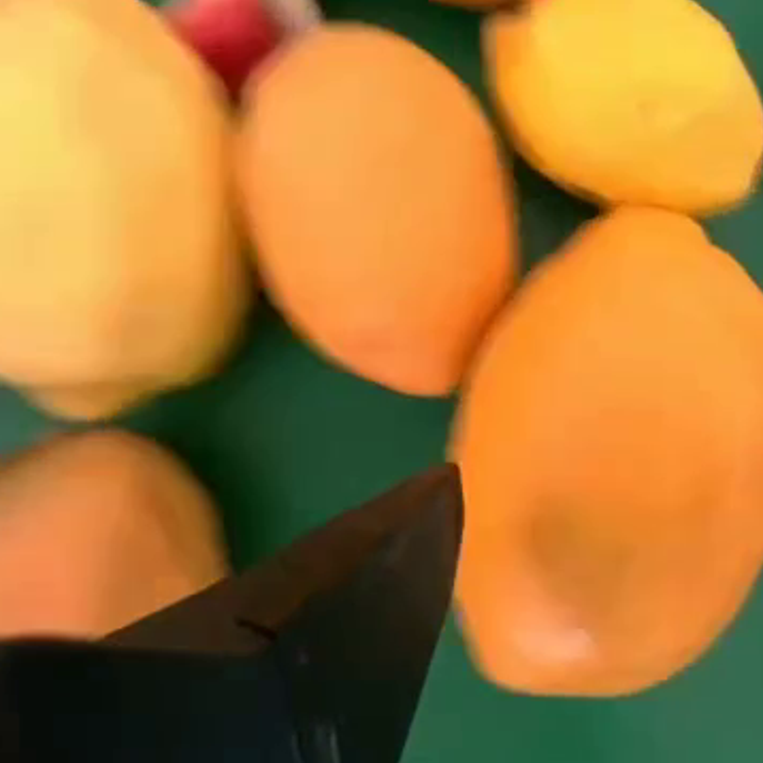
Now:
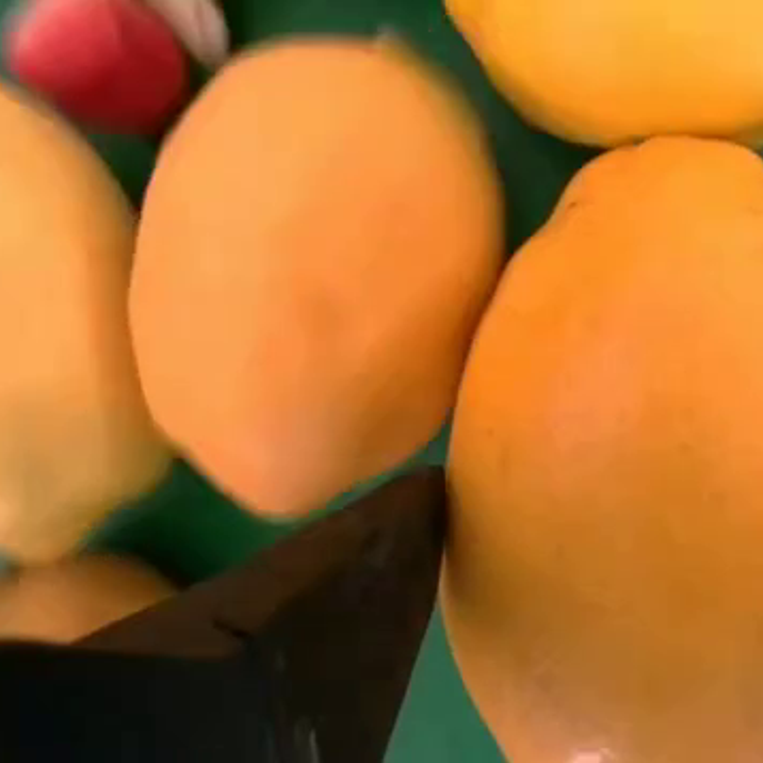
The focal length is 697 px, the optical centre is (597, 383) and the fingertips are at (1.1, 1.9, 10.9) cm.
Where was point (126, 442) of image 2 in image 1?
[200, 329]
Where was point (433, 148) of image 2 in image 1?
[476, 151]
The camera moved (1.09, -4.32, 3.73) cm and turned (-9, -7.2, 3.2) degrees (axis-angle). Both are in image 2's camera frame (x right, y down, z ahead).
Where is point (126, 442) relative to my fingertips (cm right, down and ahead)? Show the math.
Same point in image 1: (200, 329)
Lens distortion: small
With the camera's turn undone = (200, 329) rotated by (9, 7.2, -3.2) degrees = (297, 243)
Shift in y = 243 - 442 = -199 px
Pixels from centre = 243 - 383 = -140 px
Depth = (focal length * move down - pixels from centre * move ahead) / shift = (697 * (-4.32) - (-140) * 3.73) / (-199) = (-3011.04 - (-522.2)) / (-199) = -2488.84 / (-199) = 12.5 cm
Right of the camera = (x - centre x) * depth / focal length = (126 - 597) * 12.5 / 697 = -8.4 cm
Down from the camera = (y - centre y) * depth / focal length = (442 - 383) * 12.5 / 697 = 1.1 cm
From the fingertips = (right, down, depth) - fingertips = (-8.4, 1.1, 12.5) - (1.1, 1.9, 10.9) = (-9.5, -0.8, 1.6) cm
If I closed now, would that point be between the fingertips? no
